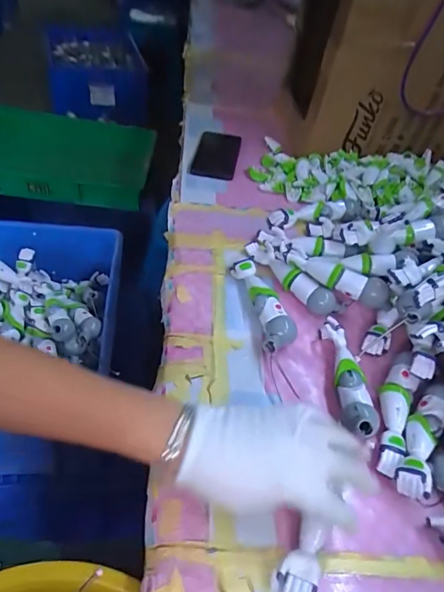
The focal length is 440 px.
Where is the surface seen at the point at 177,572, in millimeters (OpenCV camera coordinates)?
(-35, 216, 340)

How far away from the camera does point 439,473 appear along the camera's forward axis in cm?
41.5

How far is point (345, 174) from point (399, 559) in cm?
60.1

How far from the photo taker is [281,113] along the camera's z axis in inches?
40.28

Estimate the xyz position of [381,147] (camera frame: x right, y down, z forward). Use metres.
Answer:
(0.296, -0.276, 0.809)

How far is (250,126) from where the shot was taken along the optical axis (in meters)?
1.005

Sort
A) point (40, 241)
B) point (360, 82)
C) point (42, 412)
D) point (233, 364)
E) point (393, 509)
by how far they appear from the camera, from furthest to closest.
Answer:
point (40, 241), point (360, 82), point (233, 364), point (393, 509), point (42, 412)

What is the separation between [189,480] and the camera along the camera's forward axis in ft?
1.033

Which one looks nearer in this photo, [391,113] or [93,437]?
[93,437]

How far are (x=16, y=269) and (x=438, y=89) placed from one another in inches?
30.93

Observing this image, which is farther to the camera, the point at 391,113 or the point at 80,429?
the point at 391,113

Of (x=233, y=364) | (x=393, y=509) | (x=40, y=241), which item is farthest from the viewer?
(x=40, y=241)

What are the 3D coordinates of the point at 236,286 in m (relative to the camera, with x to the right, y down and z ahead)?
(0.018, -0.012, 0.568)

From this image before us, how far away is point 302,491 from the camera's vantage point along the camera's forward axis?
0.321 meters

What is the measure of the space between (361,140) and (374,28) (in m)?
0.183

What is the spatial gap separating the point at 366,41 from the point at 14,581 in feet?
2.630

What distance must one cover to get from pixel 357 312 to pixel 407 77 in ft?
1.344

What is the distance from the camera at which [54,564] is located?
1.174ft

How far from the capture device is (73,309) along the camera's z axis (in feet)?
2.390

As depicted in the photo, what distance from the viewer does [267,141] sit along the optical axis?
879 mm

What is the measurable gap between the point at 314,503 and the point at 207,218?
0.474 m

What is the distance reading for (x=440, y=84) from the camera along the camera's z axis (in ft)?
2.365

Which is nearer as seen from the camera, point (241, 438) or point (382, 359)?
point (241, 438)
